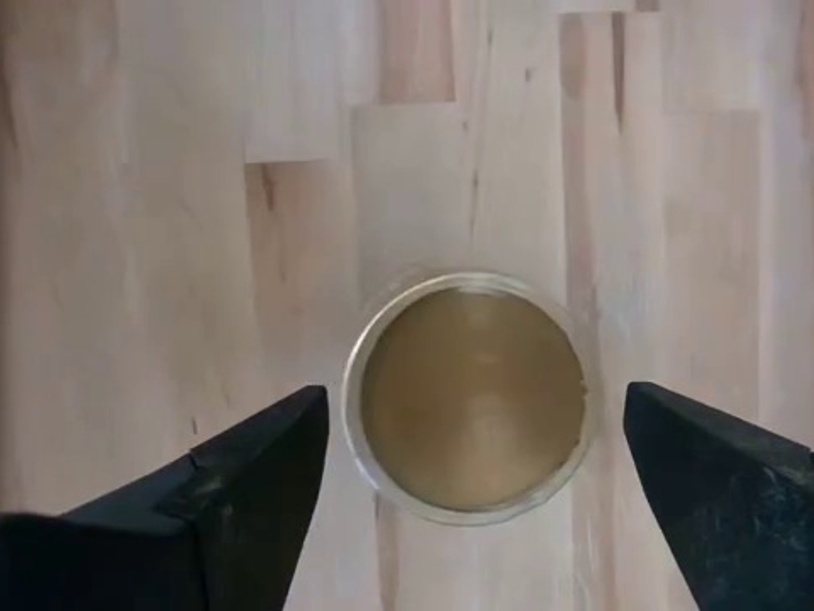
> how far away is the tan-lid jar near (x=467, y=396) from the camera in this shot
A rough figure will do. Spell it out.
twelve centimetres
